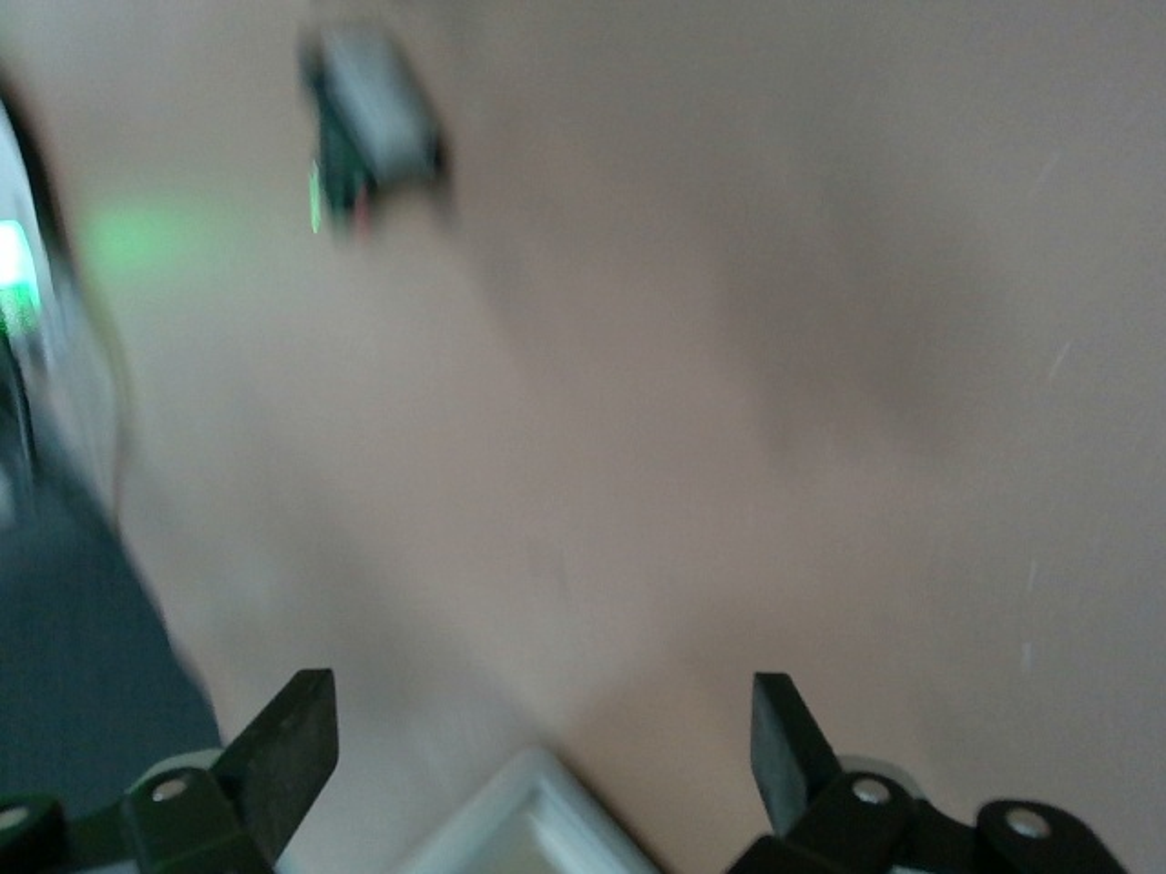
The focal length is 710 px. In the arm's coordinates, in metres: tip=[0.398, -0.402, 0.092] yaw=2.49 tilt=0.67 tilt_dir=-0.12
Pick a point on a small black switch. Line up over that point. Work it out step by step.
Small black switch: at (374, 119)
Where the gripper would land: (725, 527)
Error right in the picture ~ -0.122 m
Error up in the picture ~ 0.130 m
Picture right, in the arm's axes = (cos(yaw), sin(yaw)) = (cos(2.49), sin(2.49)) = (-0.795, 0.606)
Picture up, in the arm's axes = (-sin(yaw), cos(yaw)) = (-0.606, -0.795)
Move = error right * picture right + error up * picture up = -0.122 * (-0.795, 0.606) + 0.130 * (-0.606, -0.795) = (0.018, -0.177) m
Target = tip + move = (0.398, -0.402) + (0.018, -0.177) = (0.416, -0.579) m
Length of the move = sqrt(0.018**2 + (-0.177)**2) = 0.178 m
Lined up before the move (within 0.02 m)? 0.178 >= 0.02, so no
